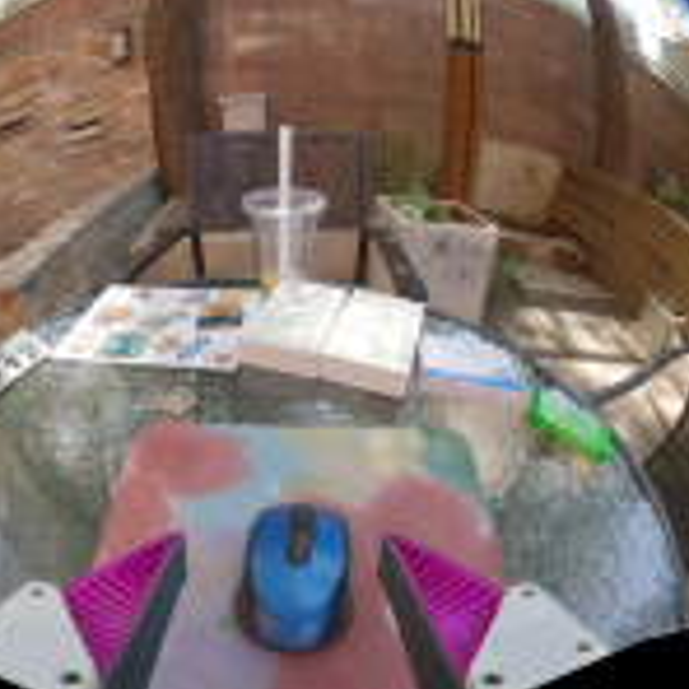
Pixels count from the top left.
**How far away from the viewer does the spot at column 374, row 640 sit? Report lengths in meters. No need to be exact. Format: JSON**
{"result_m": 0.18}

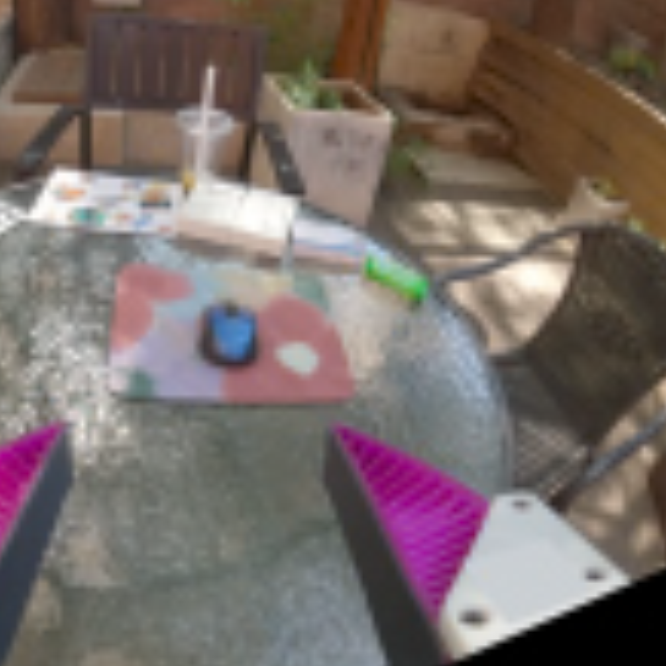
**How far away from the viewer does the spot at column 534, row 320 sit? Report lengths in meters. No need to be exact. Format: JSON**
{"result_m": 2.08}

